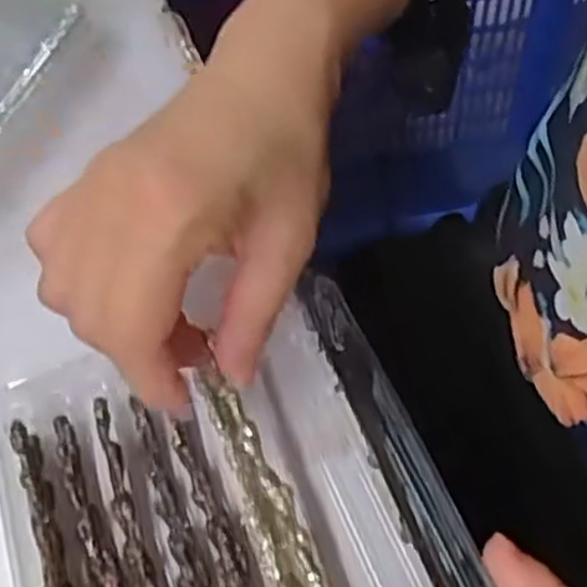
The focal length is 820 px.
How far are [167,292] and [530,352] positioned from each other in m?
0.161

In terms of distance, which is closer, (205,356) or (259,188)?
(259,188)

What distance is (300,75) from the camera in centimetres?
29.4

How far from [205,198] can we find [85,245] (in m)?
0.045

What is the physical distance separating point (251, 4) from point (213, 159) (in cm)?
8.8

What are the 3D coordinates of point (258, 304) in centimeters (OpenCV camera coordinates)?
(-1.2, 0.3, 29.2)

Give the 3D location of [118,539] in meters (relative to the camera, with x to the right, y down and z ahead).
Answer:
(-0.060, 0.085, 0.306)

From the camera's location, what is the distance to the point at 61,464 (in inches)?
12.47

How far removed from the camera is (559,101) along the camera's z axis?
0.286 m

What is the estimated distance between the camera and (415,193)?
759 mm

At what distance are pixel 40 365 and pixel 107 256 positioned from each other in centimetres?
10.2

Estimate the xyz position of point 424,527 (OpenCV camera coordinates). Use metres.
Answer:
(0.049, 0.086, 0.311)

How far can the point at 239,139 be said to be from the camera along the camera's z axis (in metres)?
0.278

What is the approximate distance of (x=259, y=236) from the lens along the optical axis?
0.933 feet

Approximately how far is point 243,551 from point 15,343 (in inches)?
5.23

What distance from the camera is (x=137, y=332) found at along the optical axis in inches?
10.49

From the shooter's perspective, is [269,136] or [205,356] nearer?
[269,136]

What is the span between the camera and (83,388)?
12.91 inches

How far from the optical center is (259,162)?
27.9cm

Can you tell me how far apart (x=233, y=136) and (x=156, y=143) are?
0.025 m
